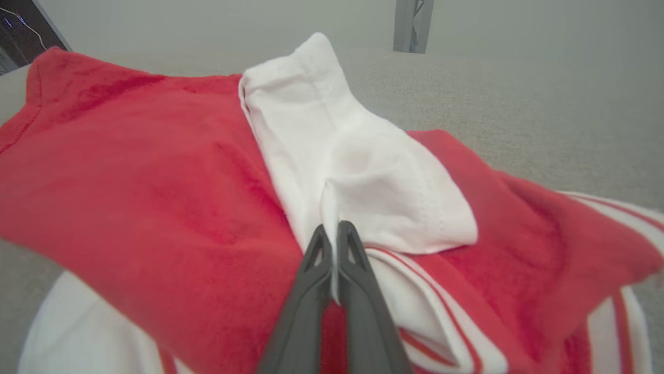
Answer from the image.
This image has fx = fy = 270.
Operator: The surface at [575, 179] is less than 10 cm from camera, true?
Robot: No.
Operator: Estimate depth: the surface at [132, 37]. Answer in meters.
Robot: 0.729 m.
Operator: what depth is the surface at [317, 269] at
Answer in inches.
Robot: 3.0 in.
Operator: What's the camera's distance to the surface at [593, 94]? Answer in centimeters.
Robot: 21.0 cm.
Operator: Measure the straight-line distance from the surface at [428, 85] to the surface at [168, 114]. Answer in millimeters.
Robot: 196 mm.
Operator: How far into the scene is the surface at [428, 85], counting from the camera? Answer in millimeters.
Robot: 226 mm.
